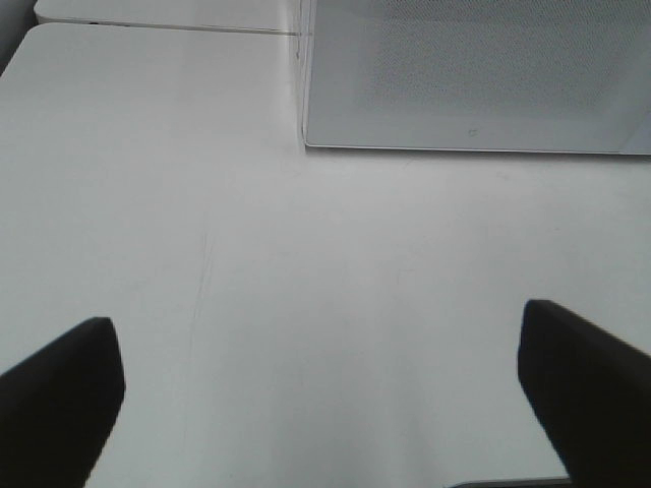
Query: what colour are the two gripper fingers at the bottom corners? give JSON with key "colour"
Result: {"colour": "black"}
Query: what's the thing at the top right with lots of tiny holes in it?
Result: It's a grey perforated panel with a plain border along its edge.
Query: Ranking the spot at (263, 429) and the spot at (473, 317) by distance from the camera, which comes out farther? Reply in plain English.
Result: The spot at (473, 317), by depth.
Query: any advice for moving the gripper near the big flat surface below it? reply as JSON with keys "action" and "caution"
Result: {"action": "approach slowly from above", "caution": "don't press or drag the fingertips, the surface could get scratched"}
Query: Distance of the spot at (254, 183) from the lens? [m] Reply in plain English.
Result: Maybe 0.500 m.
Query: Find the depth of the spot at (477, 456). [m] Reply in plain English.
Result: Depth: 0.347 m.
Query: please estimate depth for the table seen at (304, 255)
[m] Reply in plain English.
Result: Around 0.446 m.
